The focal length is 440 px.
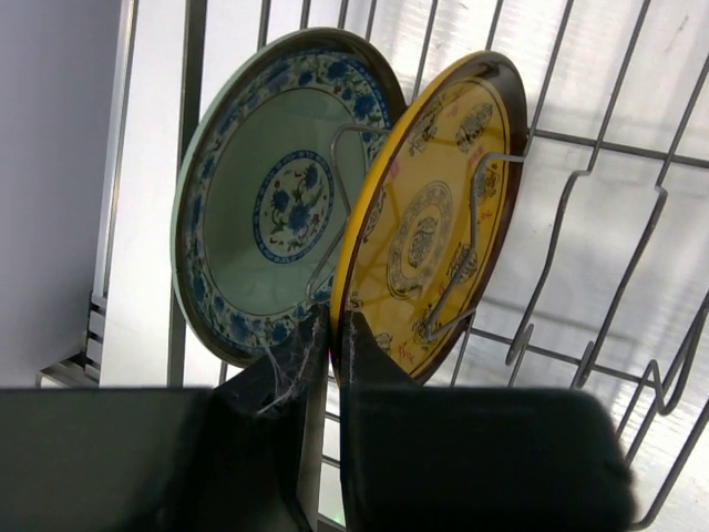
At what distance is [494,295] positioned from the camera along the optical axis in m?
0.26

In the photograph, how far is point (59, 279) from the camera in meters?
0.36

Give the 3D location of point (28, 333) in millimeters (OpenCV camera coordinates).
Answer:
(-275, 53, 363)

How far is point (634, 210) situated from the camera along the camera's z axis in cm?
22.5

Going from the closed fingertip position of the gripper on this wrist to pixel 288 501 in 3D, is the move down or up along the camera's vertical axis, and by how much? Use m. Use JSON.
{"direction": "down", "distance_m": 0.022}

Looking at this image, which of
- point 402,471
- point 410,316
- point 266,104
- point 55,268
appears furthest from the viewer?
point 55,268

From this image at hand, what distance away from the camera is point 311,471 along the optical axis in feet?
0.33

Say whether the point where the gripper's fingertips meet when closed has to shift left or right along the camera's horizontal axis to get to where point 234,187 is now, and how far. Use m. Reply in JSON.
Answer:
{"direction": "left", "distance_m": 0.040}

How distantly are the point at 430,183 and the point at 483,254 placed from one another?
0.07 metres

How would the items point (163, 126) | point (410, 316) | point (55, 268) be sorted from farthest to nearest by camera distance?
1. point (55, 268)
2. point (163, 126)
3. point (410, 316)

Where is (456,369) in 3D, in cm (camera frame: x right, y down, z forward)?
(6.5, 6.3, 27.5)

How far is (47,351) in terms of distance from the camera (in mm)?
389

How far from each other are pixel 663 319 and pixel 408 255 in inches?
6.20

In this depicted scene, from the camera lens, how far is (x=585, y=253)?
0.778 feet

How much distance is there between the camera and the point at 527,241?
245mm

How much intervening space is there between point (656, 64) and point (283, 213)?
0.19 meters

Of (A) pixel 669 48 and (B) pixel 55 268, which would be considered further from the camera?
(B) pixel 55 268

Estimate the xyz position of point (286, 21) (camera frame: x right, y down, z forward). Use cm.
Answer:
(-4.0, -14.7, 25.6)

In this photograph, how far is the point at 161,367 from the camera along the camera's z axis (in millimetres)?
357

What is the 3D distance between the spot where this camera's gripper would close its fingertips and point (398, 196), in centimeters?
5.1

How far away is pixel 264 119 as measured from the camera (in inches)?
6.50

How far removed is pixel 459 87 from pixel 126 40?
0.26 m

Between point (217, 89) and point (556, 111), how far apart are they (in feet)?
0.67

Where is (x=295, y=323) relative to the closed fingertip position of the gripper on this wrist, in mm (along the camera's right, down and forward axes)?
(-22, 8, 57)

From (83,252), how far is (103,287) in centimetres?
3.4

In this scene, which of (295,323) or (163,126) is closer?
(295,323)

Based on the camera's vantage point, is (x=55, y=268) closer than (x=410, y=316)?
No
